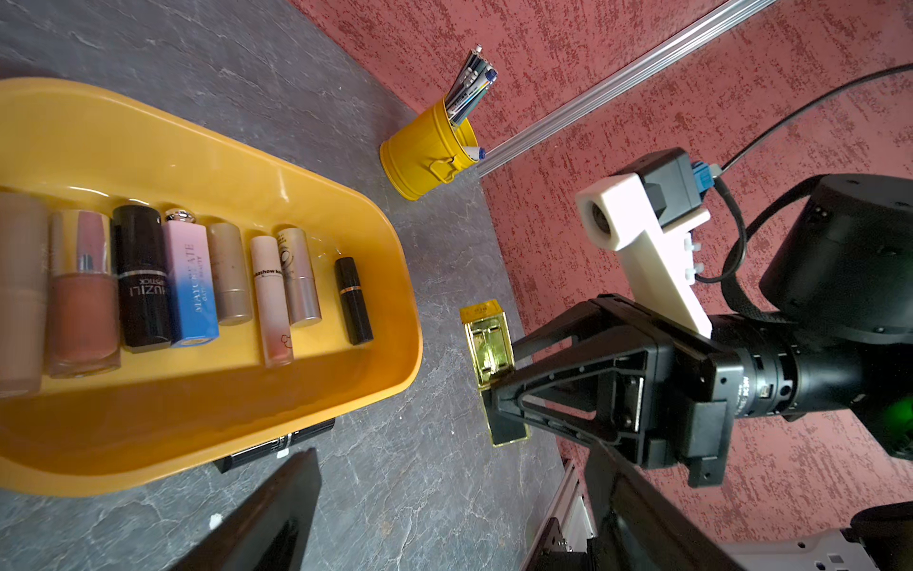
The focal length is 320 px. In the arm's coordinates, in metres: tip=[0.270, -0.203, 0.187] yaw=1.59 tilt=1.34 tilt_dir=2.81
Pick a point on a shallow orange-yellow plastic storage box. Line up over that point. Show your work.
Shallow orange-yellow plastic storage box: at (109, 431)
Spot straight below the gripper: (178, 509)
Error right in the image: about -0.047 m
Error up in the image: about 0.025 m
Image right, in the arm's axes = (cos(yaw), sin(yaw)) = (cos(1.59), sin(1.59)) = (-0.019, 1.000)
Image up, in the arm's axes = (-sin(yaw), cos(yaw)) = (-1.000, -0.019)
Move = error right * image right + error up * image up = -0.047 * (-0.019, 1.000) + 0.025 * (-1.000, -0.019) = (-0.024, -0.047) m
New position = tip + move = (0.270, -0.203) + (-0.024, -0.047) = (0.246, -0.250) m
Length of the move = sqrt((-0.024)^2 + (-0.047)^2) = 0.053 m
Already lined up (within 0.02 m)? 0.053 >= 0.02, so no
